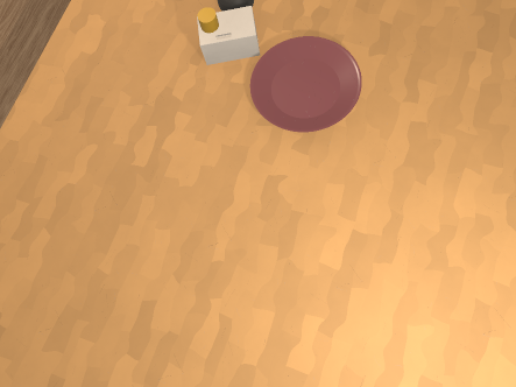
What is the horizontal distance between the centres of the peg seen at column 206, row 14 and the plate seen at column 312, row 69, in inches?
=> 7.2
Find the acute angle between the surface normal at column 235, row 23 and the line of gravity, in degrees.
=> 0
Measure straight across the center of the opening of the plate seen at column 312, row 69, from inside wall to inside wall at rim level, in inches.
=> 6.9
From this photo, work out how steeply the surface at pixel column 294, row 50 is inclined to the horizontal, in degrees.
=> 27
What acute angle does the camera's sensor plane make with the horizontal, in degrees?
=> 21
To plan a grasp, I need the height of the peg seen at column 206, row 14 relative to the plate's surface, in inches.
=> 1.0
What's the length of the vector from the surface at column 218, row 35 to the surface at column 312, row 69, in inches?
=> 6.5
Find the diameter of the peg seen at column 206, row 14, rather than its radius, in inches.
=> 1.2
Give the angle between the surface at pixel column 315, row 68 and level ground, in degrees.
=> 0
